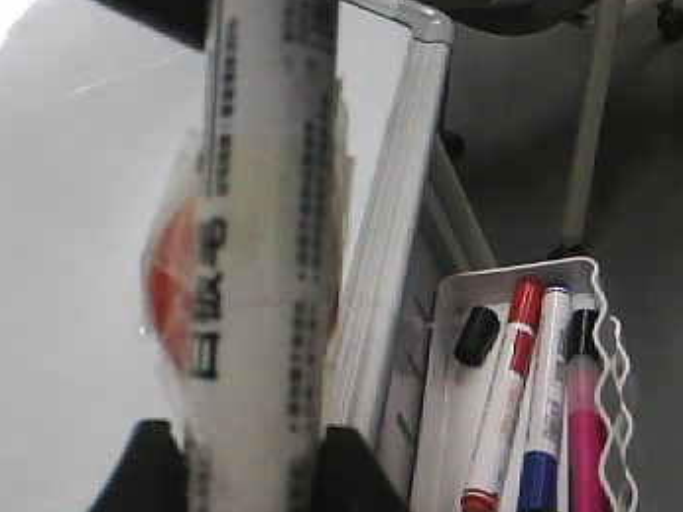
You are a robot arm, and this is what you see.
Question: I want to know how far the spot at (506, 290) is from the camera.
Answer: About 57.6 cm.

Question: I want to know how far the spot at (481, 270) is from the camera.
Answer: About 58.5 cm.

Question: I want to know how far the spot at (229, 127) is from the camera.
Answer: About 10.5 cm.

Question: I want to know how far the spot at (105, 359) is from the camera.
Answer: About 27.8 cm.

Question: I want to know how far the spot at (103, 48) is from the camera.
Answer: About 38.4 cm.

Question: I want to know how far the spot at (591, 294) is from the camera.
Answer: About 54.3 cm.

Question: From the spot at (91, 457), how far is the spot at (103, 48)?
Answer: About 19.2 cm.

